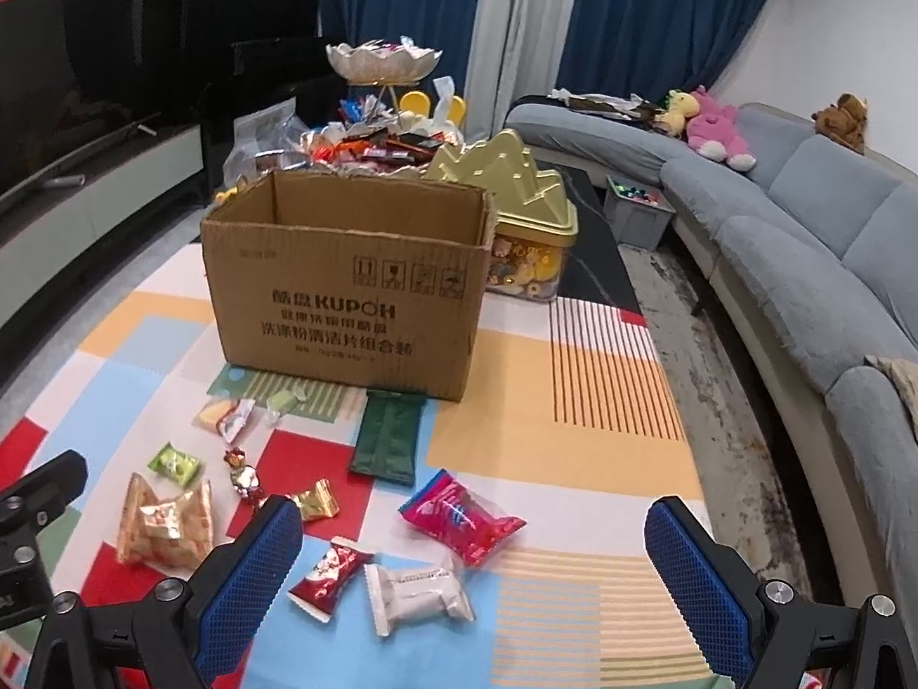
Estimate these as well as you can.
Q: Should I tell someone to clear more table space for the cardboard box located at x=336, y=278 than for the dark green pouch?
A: yes
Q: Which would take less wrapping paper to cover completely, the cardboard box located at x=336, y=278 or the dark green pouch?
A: the dark green pouch
